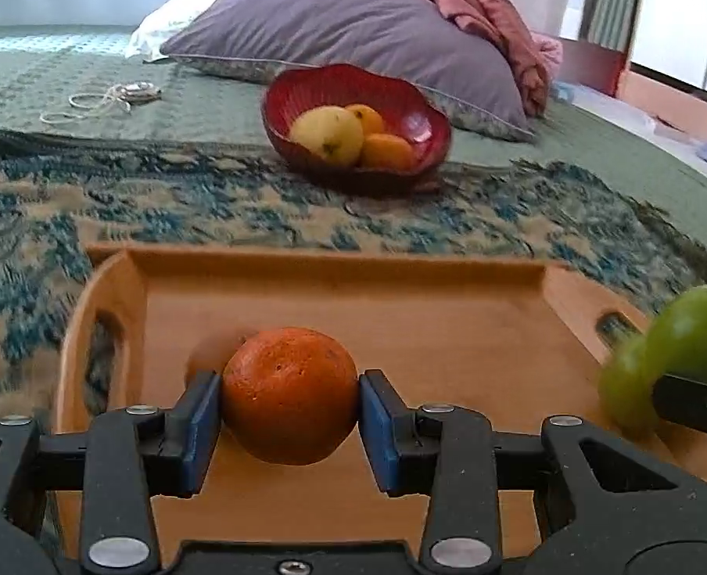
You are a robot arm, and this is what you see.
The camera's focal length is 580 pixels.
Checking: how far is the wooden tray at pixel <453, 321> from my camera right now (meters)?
0.391 metres.

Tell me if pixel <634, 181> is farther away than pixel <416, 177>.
Yes.

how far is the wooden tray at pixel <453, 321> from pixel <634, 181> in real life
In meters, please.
0.640 metres.

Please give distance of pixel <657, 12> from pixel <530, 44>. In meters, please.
0.804 metres.

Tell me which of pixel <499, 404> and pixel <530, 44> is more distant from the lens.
Pixel <530, 44>.

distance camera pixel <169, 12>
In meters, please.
1.057 metres.

